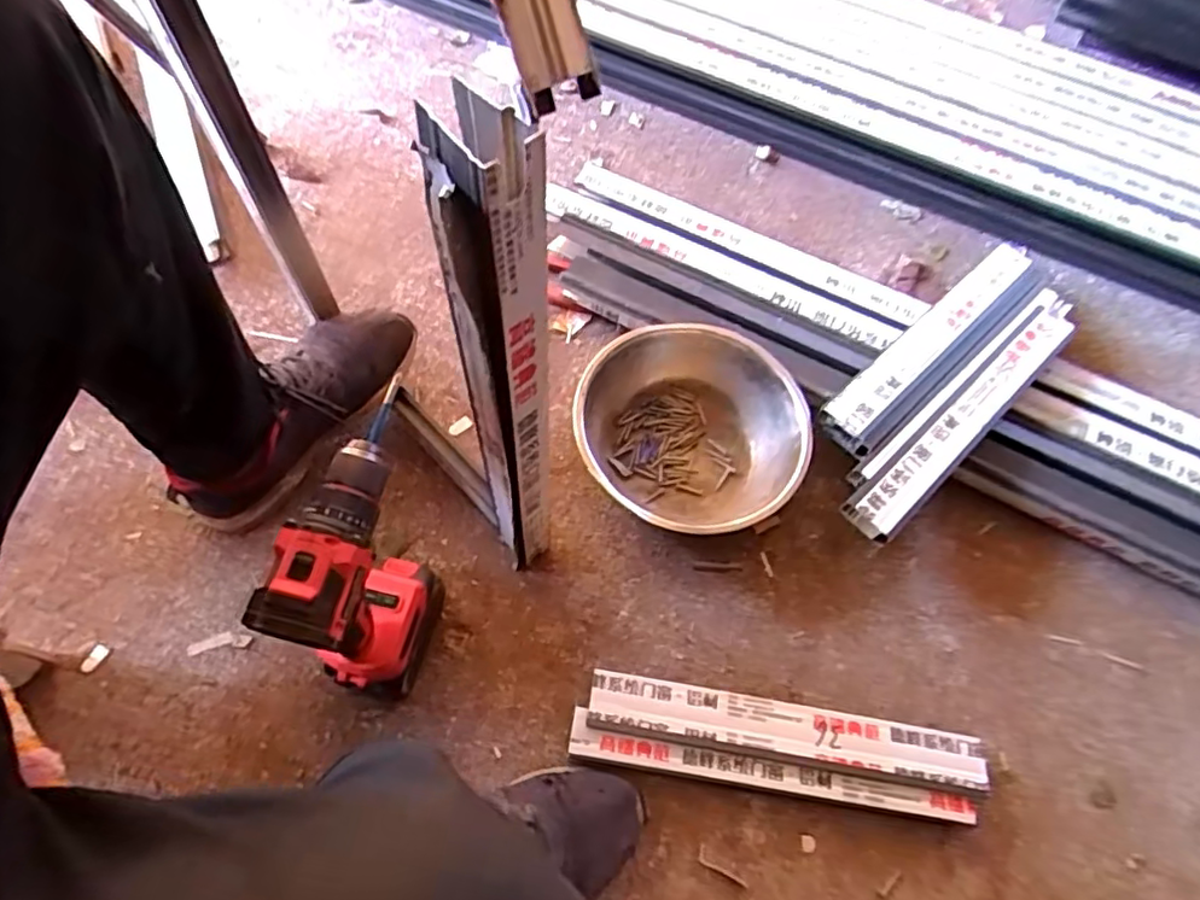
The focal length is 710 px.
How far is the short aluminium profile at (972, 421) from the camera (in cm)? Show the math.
Edge pixels: (1063, 301), (857, 527)
Physical size ≈ 31.7 cm
Apparent size = √((1063 − 857)² + (527 − 301)²) = 306 px
Distance from the camera = focal length × physical size ÷ apparent size = 710 × 31.7 ÷ 306 = 73.6 cm
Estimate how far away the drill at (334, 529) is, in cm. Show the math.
Edge pixels: (401, 376), (288, 641)
Physical size ≈ 22.6 cm
Apparent size = √((401 − 288)² + (641 − 376)²) = 288 px
Distance from the camera = focal length × physical size ÷ apparent size = 710 × 22.6 ÷ 288 = 55.7 cm
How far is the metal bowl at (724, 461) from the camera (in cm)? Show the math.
Edge pixels: (571, 429), (812, 429)
Physical size ≈ 25.4 cm
Apparent size = 812 − 571 = 241 px
Distance from the camera = focal length × physical size ÷ apparent size = 710 × 25.4 ÷ 241 = 74.8 cm
